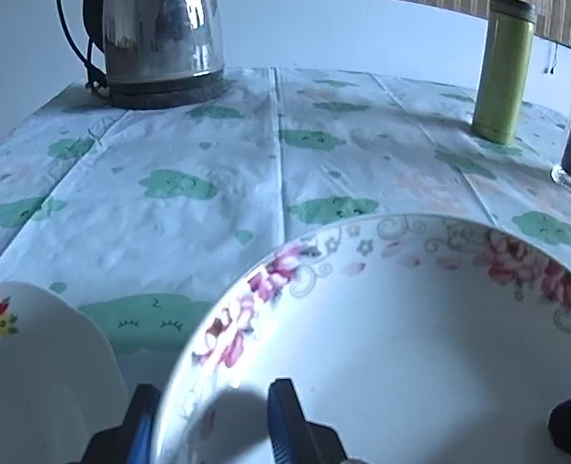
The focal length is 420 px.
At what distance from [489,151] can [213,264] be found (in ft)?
1.190

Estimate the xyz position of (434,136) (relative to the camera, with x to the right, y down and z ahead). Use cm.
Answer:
(17.2, -11.2, 45.3)

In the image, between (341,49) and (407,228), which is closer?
(407,228)

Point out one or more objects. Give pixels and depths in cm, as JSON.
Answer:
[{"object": "desk", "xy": [159, 176], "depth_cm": 32.5}]

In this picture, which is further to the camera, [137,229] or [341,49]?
[341,49]

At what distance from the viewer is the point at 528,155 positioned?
0.455m

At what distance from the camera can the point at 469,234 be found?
15.7cm

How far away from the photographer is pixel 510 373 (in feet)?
0.471

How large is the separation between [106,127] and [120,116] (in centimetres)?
4.3

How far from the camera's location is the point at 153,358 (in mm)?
175

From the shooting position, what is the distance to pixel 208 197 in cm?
29.9

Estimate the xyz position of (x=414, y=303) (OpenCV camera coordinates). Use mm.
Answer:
(51, 27, 158)

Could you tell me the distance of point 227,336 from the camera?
12.3 cm

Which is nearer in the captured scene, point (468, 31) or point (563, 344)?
point (563, 344)

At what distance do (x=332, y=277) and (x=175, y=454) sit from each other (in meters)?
0.087

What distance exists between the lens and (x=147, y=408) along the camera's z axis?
0.302ft

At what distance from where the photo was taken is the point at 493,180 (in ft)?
1.217

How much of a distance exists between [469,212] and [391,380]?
8.33 inches
